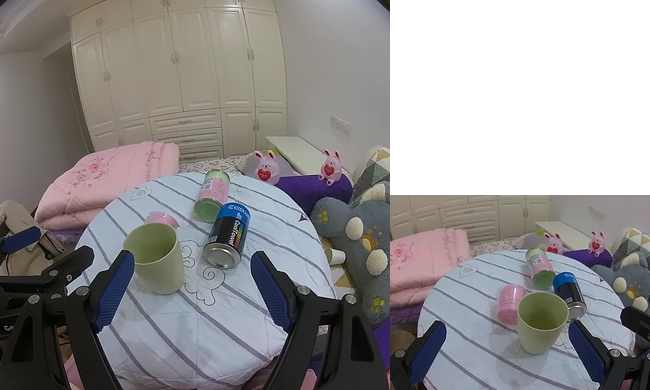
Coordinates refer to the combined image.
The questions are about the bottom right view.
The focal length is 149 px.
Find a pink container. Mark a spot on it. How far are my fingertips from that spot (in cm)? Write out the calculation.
Where the fingertips would meet: at (506, 317), depth ≈ 13.1 cm
Pink container: at (509, 302), depth ≈ 29.3 cm
Ahead = object depth − fingertip depth = 29.3 − 13.1 = 16.2 cm
Right of the fingertips ≈ 0.7 cm
Down from the fingertips ≈ 1.2 cm
Distance = √(ahead² + right² + down²) = √(16.2² + 0.7² + 1.2²) = 16.3 cm
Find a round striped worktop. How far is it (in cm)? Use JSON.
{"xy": [485, 373], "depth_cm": 22.0}
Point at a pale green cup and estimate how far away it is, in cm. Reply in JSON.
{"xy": [542, 321], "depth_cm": 26.9}
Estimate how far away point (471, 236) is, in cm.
200.5
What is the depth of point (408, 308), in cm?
81.1
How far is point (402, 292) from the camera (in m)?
0.748
